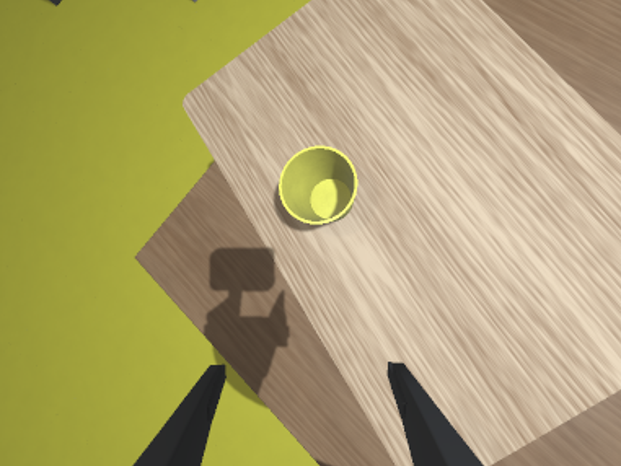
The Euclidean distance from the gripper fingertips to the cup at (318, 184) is 37.6 cm.
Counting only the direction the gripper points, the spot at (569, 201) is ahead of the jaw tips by 29.9 cm.
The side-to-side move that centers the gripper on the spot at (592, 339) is 31.5 cm right.
